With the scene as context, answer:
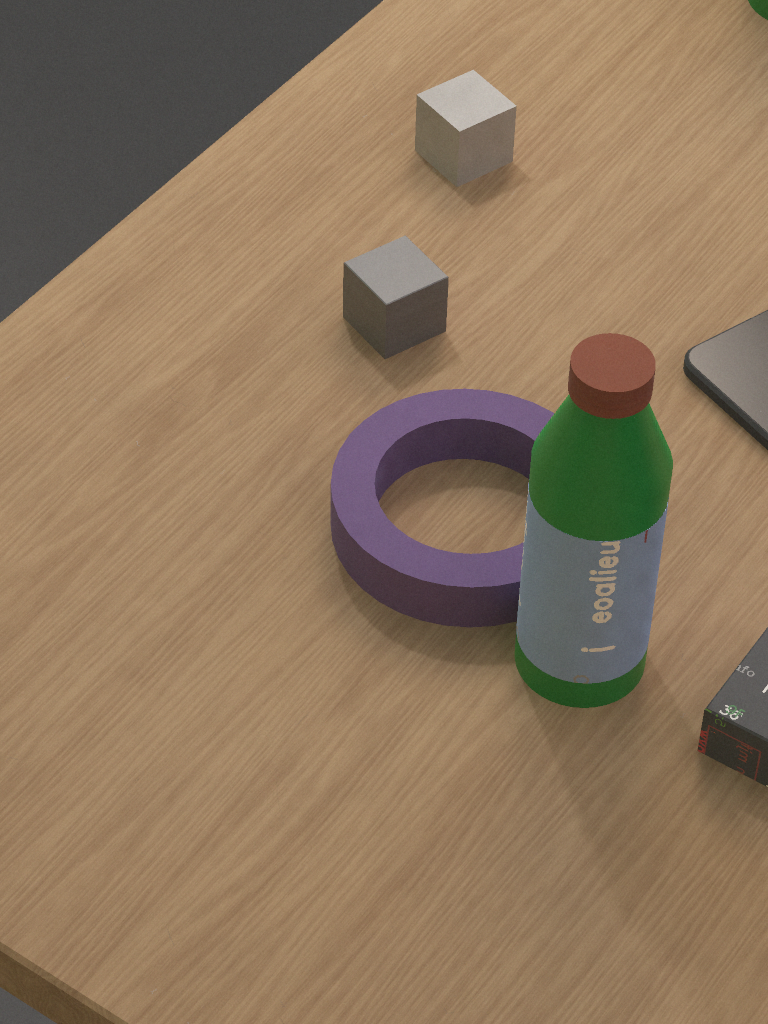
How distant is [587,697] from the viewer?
1.038 metres

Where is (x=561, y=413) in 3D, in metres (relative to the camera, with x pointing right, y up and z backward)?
(0.063, 0.035, -0.961)

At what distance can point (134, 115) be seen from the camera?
238.2cm

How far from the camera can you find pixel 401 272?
1164 millimetres

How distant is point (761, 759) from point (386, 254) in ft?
0.977

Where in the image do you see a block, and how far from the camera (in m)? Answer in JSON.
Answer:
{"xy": [465, 128], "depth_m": 1.233}

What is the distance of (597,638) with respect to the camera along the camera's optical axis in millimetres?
1012

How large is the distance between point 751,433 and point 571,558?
7.49 inches

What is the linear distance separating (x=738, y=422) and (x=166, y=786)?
30.5 cm

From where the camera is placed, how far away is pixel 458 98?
4.093 feet

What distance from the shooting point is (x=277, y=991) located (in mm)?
951

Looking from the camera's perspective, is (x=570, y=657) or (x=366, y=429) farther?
(x=366, y=429)

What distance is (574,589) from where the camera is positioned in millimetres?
994

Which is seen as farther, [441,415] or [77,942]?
[441,415]

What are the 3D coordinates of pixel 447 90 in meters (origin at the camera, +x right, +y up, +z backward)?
(0.030, 0.196, -1.252)

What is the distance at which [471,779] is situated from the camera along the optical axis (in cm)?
101.8

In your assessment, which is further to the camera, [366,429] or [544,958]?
[366,429]

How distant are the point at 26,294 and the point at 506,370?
1.110 m
